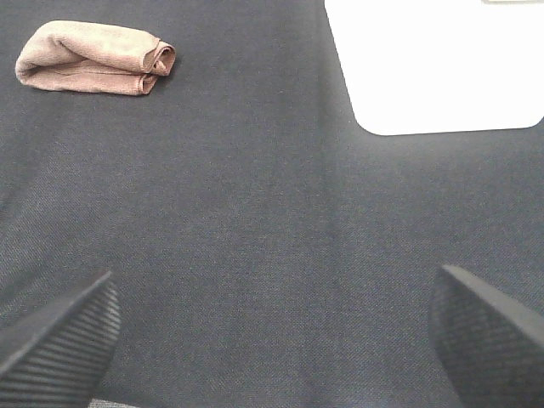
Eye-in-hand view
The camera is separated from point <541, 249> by 37.9 centimetres.
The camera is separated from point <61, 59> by 50.1 centimetres.
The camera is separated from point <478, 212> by 40.3 centimetres.
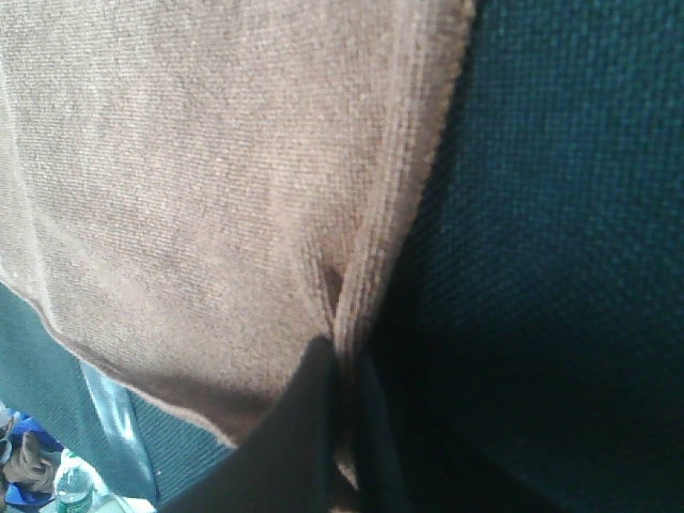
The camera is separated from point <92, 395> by 22.0 centimetres.
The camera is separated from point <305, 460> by 7.2 centimetres.
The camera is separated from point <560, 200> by 8.4 centimetres.
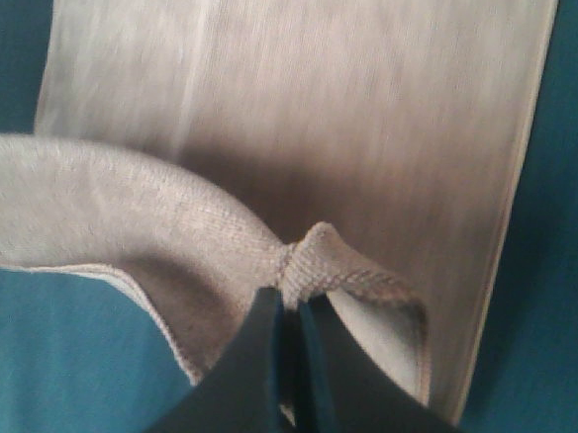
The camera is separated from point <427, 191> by 21.7 centimetres.
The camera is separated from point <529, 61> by 19.6 centimetres.
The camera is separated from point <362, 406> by 7.1 centimetres.
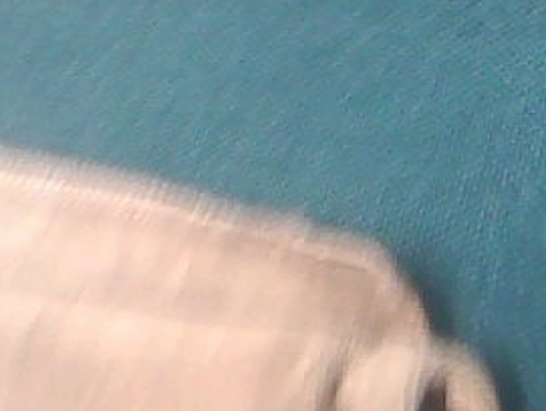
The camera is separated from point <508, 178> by 21.2 centimetres.
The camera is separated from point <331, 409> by 19.6 centimetres.
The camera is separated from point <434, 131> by 22.0 centimetres.
